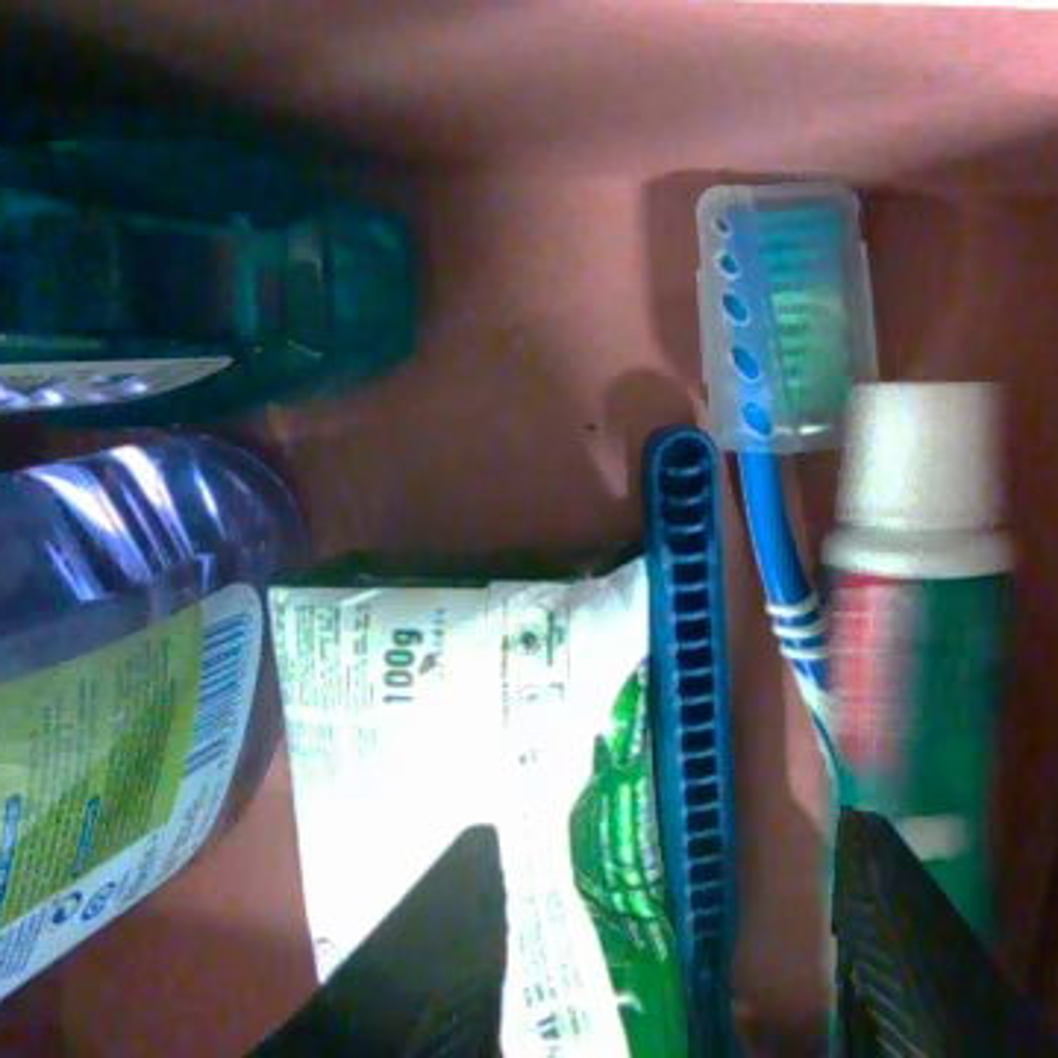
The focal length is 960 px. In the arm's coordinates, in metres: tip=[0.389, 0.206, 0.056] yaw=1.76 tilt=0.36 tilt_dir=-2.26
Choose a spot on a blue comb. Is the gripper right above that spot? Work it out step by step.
Blue comb: pixel (689, 680)
Where the gripper would land: (712, 707)
Gap right in the image ≈ -0.003 m
Gap up in the image ≈ 0.004 m
Image right, in the arm's axes = (cos(yaw), sin(yaw)) = (cos(1.76), sin(1.76)) = (-0.188, 0.982)
Image up, in the arm's axes = (-sin(yaw), cos(yaw)) = (-0.982, -0.188)
Move = gap right × image right + gap up × image up = -0.003 × (-0.188, 0.982) + 0.004 × (-0.982, -0.188) = (-0.003, -0.004) m
New position = tip + move = (0.389, 0.206) + (-0.003, -0.004) = (0.386, 0.202) m
Distance to move = √((-0.003)² + (-0.004)²) = 0.005 m
Lined up (within 0.02 m)? 0.005 < 0.02, so yes
